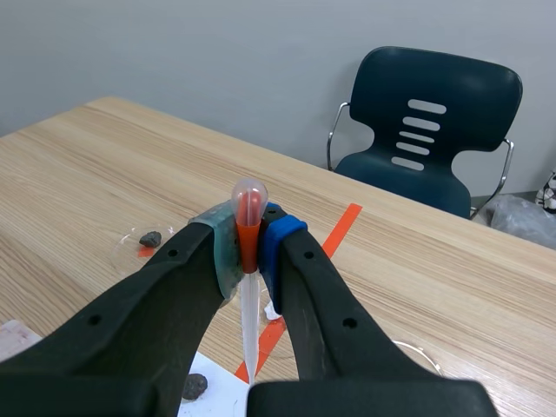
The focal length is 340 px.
Question: How far does the red bulb at column 249, row 195 lie from the point of view of this shot, in metres? Answer in JSON.
Answer: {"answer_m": 0.107}

Question: From the camera's point of view, which is nearer: point column 373, row 255 or point column 268, row 179? Answer in JSON.
Answer: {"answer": "point column 373, row 255"}

Question: Depth comparison between point column 217, row 91 and point column 533, row 239: which is farther? Answer in JSON.
Answer: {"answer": "point column 533, row 239"}

Question: For this image, determine the depth of point column 452, row 20. In metres, please. Answer in JSON.
Answer: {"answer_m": 0.959}

Question: what is distance of point column 210, row 56 to the camera
In metres, please. Answer in JSON.
Answer: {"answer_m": 1.026}

Question: Are the camera and point column 201, row 100 separated by more than 0.64 meters? Answer in JSON.
Answer: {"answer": true}

